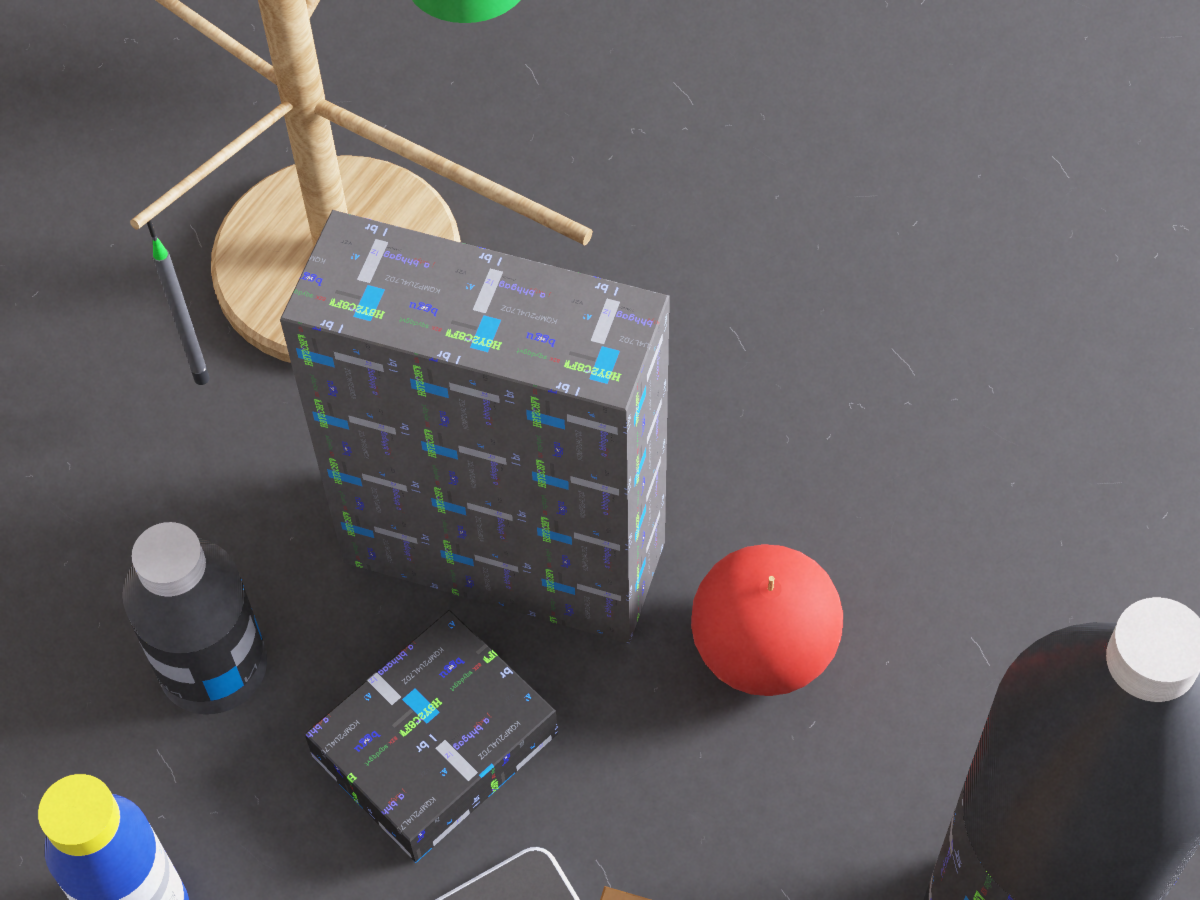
1. For this image, is the camera closer to the bottle at [1085, 767] or not, when compared with the box at [485, 421]? (yes/no)
yes
2. Need depth of the surface at [154, 555] from the camera. [cm]
Roughly 93.1cm.
3. If you stretched a string from the surface at [1071, 282] straight to the box at [485, 421], how long would it be (cm)?
They're about 39.5cm apart.
4. the depth at the surface at [487, 567] (cm)?
I'd estimate 100.9cm.
5. Could you estimate how far the surface at [223, 274] is from the camera (cm)?
113.1cm, roughly.
6. Farther one, the surface at [1033, 836] or the surface at [65, 706]?
The surface at [65, 706] is the more distant one.
7. Between the bottle at [1085, 767] and the surface at [154, 555], what's the distance (cm)?
Best guess: 42.0cm.
8. What depth does the camera see the surface at [228, 313] at (cm)?
Approximately 112.1cm.
